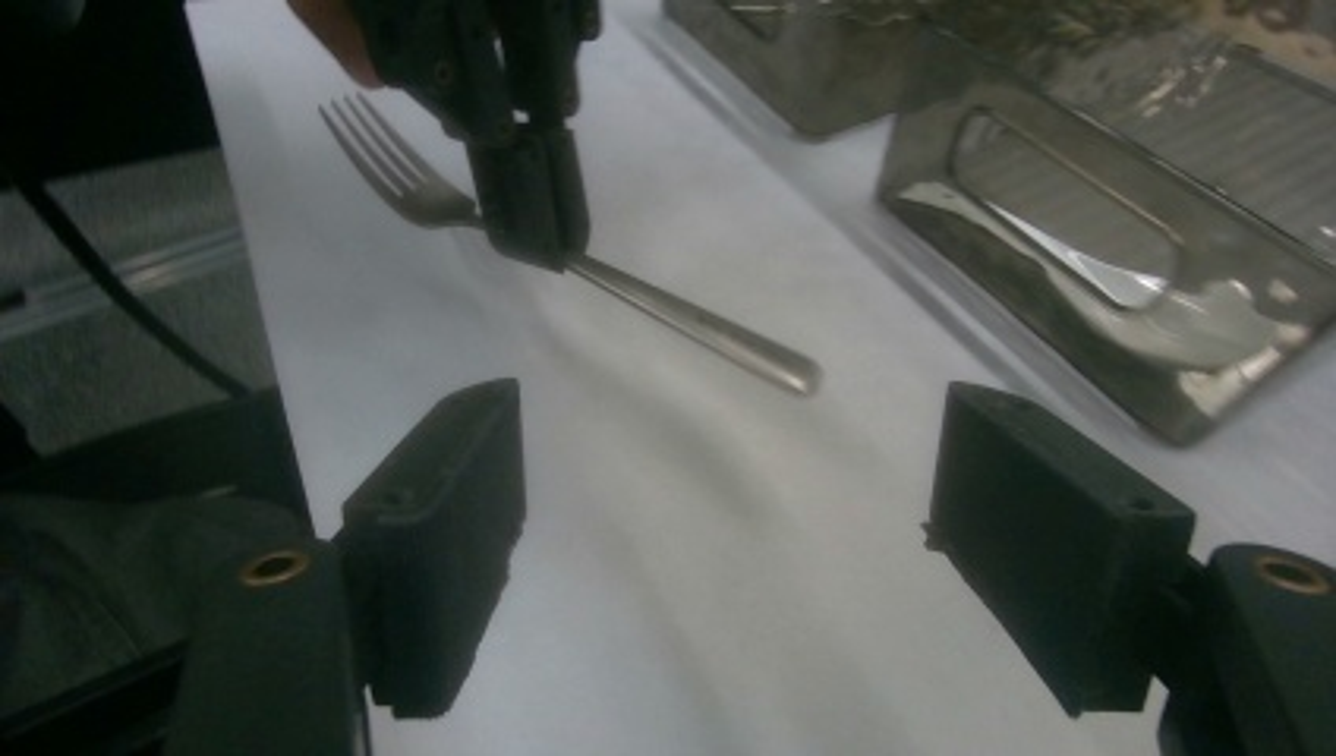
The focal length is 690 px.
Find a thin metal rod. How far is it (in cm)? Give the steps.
Pixel: (748, 351)
Opposite edges: (574, 262), (816, 383)
Span in the image = √((816 - 574)² + (383 - 262)²) = 271 px
Physical span ≈ 8.3 cm
Depth = focal length × physical span / span in the image = 690 × 8.3 / 271 = 21.1 cm
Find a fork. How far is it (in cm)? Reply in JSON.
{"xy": [414, 190], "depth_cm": 25.3}
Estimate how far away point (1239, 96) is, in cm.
33.4
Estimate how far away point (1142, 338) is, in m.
0.207
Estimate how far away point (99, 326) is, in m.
1.090
